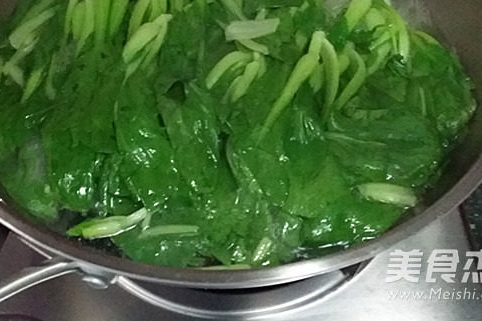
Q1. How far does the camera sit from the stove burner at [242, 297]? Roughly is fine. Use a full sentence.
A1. From the lens, the stove burner at [242, 297] is about 24 inches away.

